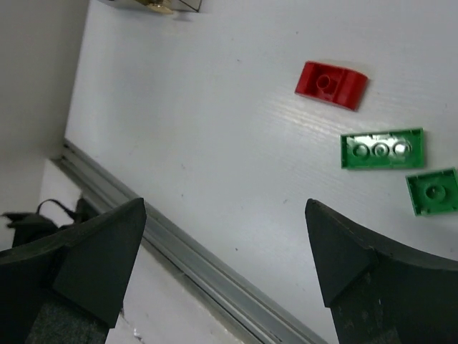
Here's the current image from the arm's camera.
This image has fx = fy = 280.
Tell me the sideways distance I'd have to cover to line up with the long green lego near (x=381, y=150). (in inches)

5.1 in to the right.

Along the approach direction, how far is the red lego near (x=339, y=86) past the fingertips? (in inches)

5.3 in.

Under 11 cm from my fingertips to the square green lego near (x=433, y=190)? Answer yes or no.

No.

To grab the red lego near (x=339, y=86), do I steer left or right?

Right.

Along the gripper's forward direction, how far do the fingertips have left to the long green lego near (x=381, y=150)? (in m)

0.085 m.

